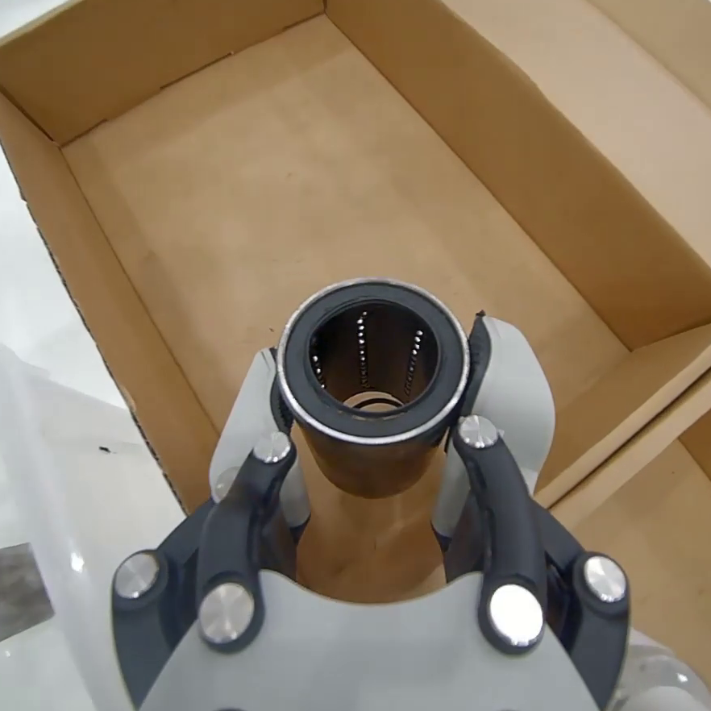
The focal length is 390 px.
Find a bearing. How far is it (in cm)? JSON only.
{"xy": [373, 433], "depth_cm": 9.6}
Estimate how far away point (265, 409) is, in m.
0.101
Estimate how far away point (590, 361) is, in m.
0.198
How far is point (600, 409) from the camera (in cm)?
15.5
